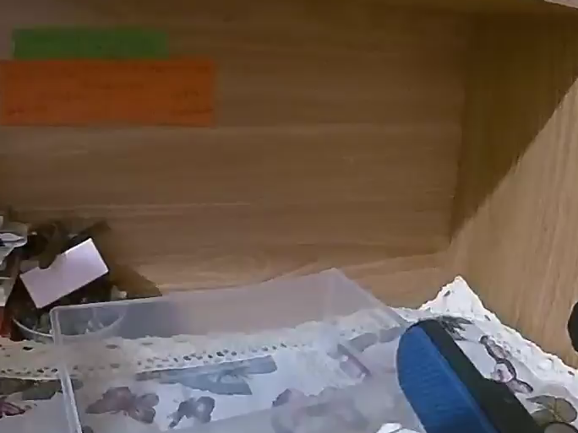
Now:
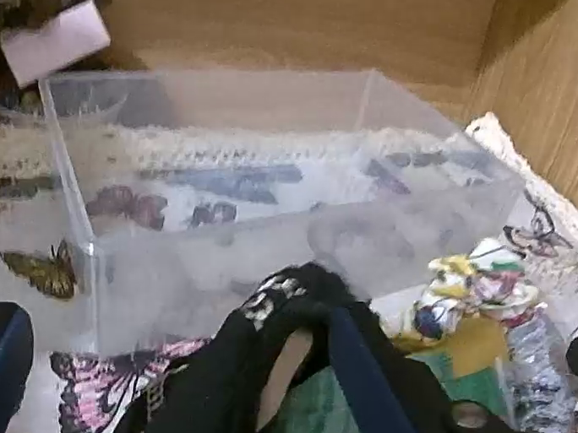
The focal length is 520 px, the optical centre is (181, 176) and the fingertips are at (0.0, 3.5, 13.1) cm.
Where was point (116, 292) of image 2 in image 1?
out of view
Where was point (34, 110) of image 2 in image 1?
[49, 330]
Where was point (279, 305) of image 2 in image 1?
out of view
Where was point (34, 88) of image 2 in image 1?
[48, 311]
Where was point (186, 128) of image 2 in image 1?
[176, 336]
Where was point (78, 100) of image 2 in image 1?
[84, 320]
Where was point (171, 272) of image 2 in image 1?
out of view
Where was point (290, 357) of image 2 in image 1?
out of view
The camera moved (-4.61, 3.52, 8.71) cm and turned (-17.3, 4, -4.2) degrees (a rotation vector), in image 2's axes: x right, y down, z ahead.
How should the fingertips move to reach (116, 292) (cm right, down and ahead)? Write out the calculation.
Match in image 1: out of view, so can't triangulate
Depth ≈ 19.8 cm
Right of the camera ≈ -2.6 cm
Down from the camera ≈ 4.5 cm
From the fingertips = (right, down, depth) - fingertips = (-2.6, 4.5, 19.8) - (0.0, 3.5, 13.1) = (-2.6, 1.0, 6.7) cm
Between the fingers? no
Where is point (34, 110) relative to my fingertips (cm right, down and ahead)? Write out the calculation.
Match in image 1: (49, 330)
Lens distortion: too large to triangulate
Depth ≈ 33.9 cm
Right of the camera ≈ -10.0 cm
Down from the camera ≈ -4.4 cm
From the fingertips = (right, down, depth) - fingertips = (-10.0, -4.4, 33.9) - (0.0, 3.5, 13.1) = (-10.0, -7.9, 20.8) cm
Between the fingers? no
